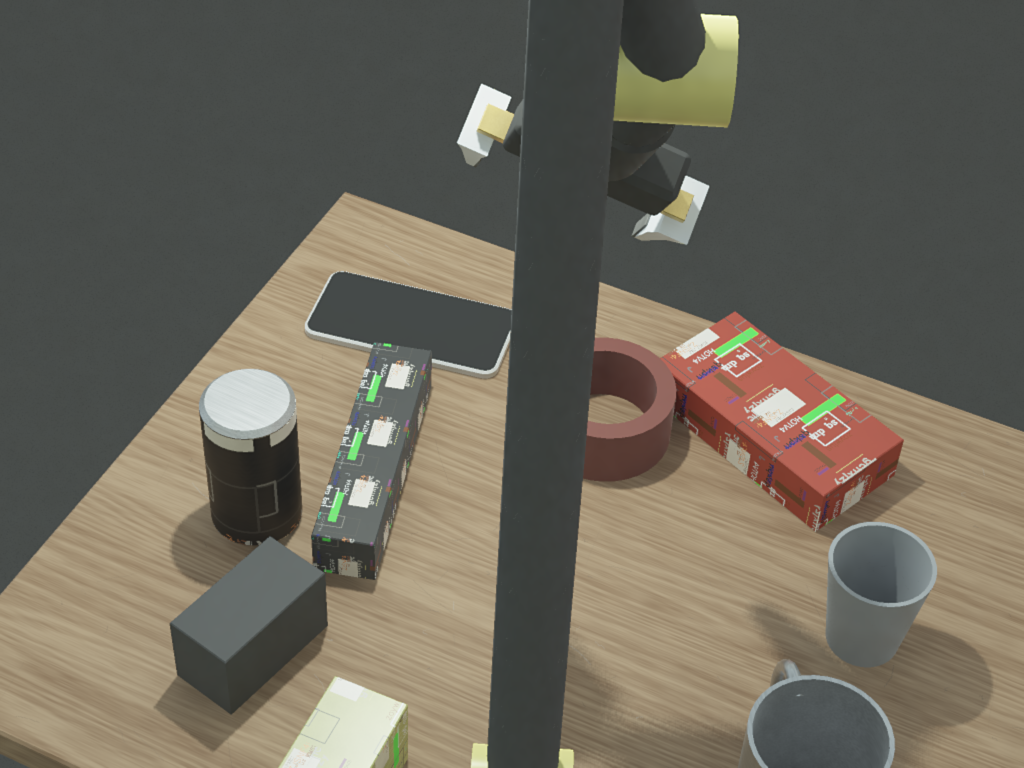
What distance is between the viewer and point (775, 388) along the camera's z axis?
4.795 ft

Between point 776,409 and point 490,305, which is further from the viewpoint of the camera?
point 490,305

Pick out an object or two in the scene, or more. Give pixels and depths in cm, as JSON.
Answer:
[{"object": "box", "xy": [372, 462], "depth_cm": 139.7}, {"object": "phone", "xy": [411, 322], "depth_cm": 154.4}]

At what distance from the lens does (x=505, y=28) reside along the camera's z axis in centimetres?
333.6

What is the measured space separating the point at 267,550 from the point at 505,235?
5.559 feet

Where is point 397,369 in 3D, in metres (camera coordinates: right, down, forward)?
(-0.087, -0.011, 1.463)

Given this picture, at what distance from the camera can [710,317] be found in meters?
2.855

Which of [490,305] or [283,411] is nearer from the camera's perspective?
[283,411]

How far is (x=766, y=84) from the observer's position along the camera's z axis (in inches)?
128.08

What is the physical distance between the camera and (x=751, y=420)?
1437mm

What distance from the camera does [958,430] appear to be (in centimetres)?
149.5

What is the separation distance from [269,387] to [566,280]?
460 millimetres

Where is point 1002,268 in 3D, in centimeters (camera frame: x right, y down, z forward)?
(74.9, -17.6, 295.4)

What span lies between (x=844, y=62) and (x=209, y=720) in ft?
7.528

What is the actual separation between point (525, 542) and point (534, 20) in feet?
0.944

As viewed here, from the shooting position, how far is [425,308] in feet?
5.103

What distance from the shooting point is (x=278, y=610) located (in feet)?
4.189

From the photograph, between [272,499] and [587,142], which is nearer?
[587,142]
